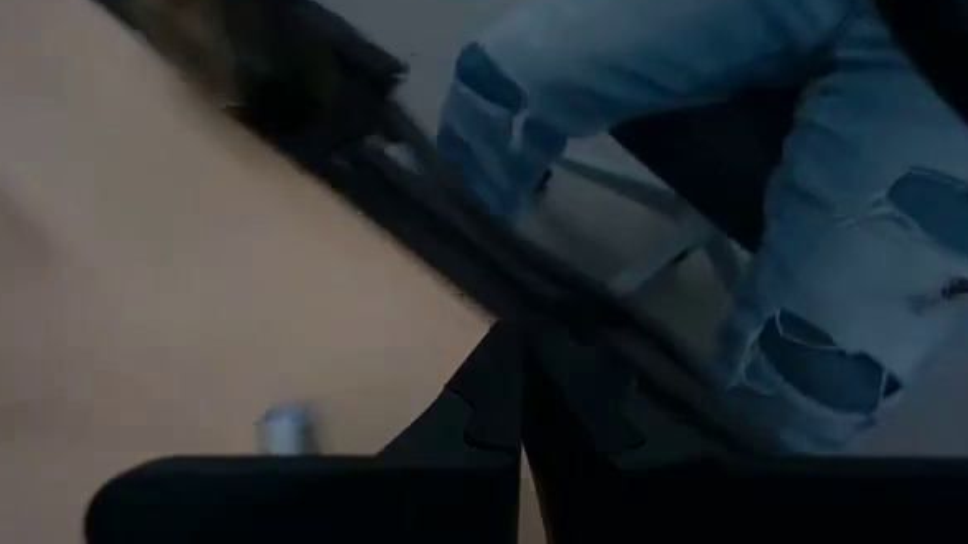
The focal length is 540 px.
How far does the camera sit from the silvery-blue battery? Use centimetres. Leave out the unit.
11.1

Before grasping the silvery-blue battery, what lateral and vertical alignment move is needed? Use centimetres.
left: 4.8 / down: 1.6

